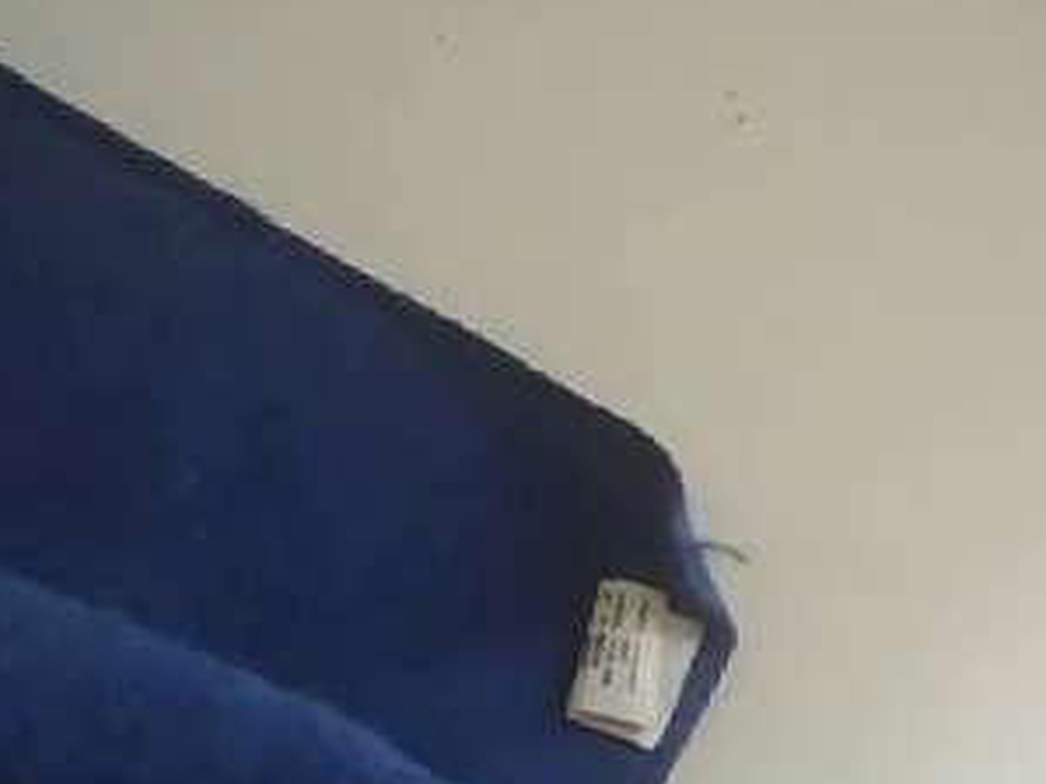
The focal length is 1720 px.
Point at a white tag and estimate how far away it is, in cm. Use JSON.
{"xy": [641, 645], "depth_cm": 31.0}
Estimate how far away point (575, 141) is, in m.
0.35
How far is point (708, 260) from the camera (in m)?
0.35
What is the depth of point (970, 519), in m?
0.35
